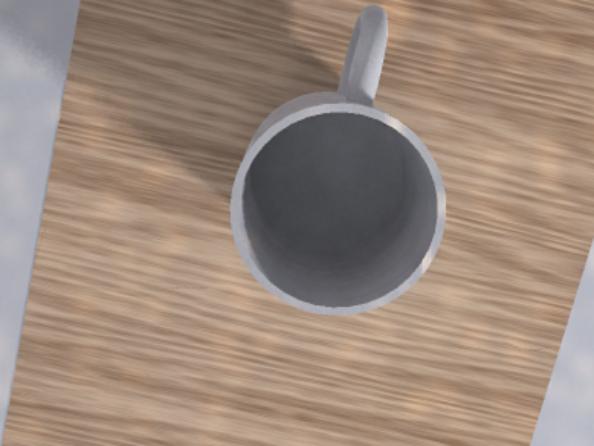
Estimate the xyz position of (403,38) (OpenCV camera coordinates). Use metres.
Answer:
(0.048, -0.082, 0.363)

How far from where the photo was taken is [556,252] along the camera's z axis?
1.260ft

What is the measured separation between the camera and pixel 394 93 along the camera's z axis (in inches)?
14.49

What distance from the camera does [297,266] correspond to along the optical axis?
33.7cm

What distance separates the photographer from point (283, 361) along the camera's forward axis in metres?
0.39

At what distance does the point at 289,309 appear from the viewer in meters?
0.39

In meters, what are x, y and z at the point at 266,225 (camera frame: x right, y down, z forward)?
(-0.014, 0.001, 0.368)

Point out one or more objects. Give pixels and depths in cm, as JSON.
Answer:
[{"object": "mug", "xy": [339, 193], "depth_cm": 37.3}]

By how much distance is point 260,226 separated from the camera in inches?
13.75

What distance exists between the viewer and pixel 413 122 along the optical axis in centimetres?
37.1

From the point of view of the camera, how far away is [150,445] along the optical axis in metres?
0.40
